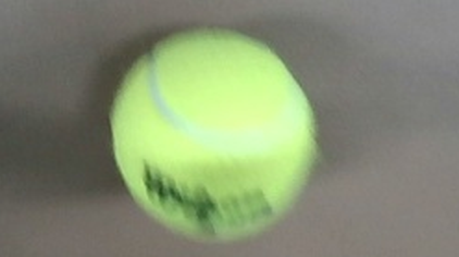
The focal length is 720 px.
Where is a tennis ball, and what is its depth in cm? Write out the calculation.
Pixel: (213, 119)
Edges: (142, 206), (283, 65)
Size in pixels = sqrt((283 - 142)^2 + (206 - 65)^2) = 199 px
Real size ≈ 6.7 cm
Distance = focal length * real size / size in pixels = 720 * 6.7 / 199 = 24.2 cm
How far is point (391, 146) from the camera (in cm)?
28.4
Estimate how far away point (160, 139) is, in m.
0.23
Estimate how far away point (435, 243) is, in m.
0.29
